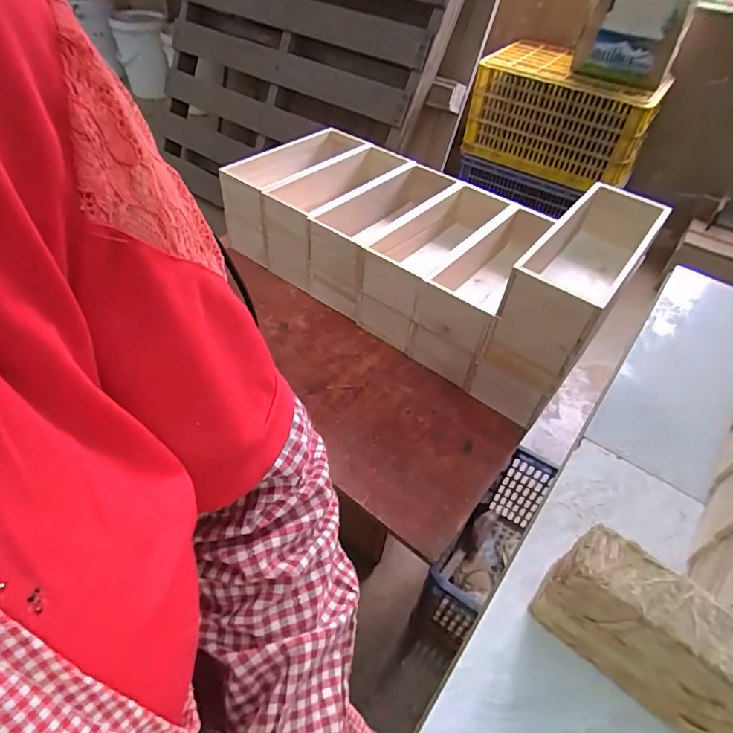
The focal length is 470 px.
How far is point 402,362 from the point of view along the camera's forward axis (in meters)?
0.880

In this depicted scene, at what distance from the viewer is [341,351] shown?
0.909m

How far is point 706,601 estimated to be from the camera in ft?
0.932

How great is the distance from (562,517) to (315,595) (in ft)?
0.825

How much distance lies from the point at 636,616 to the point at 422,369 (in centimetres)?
61.3

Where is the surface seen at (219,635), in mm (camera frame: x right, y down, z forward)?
(-86, 158, 278)

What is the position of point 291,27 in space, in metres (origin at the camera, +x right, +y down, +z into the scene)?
(-0.263, -1.191, 1.662)

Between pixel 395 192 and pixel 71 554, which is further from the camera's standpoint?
pixel 395 192

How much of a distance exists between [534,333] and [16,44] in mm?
633

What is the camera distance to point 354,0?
1.499 meters

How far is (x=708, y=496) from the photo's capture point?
450 millimetres

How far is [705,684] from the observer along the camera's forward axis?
27.3cm

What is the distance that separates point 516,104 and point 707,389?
151.0 centimetres

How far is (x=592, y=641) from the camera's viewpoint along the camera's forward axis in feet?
1.072

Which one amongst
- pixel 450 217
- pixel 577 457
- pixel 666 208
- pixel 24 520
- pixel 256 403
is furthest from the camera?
pixel 450 217

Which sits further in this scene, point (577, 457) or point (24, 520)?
point (577, 457)

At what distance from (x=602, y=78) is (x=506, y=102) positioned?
0.314 meters

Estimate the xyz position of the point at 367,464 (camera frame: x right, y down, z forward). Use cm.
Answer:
(0.2, 15.1, 72.8)

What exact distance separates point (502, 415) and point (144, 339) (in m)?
0.702

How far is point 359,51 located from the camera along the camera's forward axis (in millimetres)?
1640

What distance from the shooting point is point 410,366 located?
0.876 m

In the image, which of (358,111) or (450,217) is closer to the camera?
(450,217)

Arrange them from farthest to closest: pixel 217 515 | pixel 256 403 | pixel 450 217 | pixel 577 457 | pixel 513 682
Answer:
pixel 450 217 → pixel 577 457 → pixel 513 682 → pixel 217 515 → pixel 256 403
